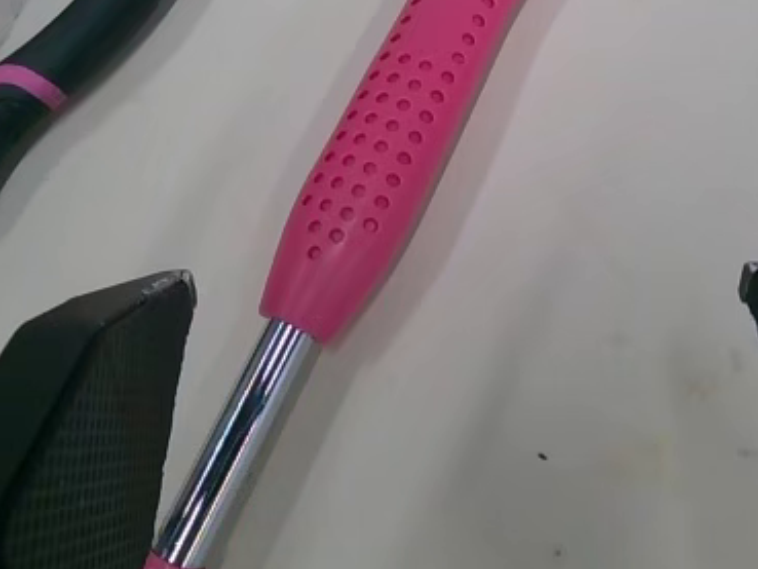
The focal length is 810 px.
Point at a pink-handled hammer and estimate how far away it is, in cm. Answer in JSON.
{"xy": [401, 111], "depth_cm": 14.8}
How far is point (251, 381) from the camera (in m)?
0.143
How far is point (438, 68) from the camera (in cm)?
15.1
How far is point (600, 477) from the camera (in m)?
0.135
